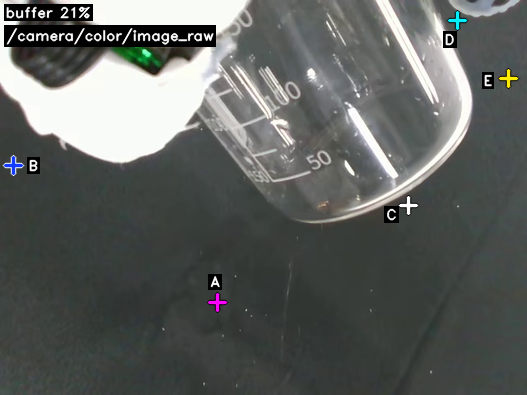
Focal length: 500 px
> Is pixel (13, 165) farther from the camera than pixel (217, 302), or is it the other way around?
pixel (217, 302)
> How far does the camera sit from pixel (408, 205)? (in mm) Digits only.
404
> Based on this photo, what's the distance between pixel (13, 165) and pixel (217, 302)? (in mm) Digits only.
140
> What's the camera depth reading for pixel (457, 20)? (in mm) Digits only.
410
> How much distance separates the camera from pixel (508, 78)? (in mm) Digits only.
459
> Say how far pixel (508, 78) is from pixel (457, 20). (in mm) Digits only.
88
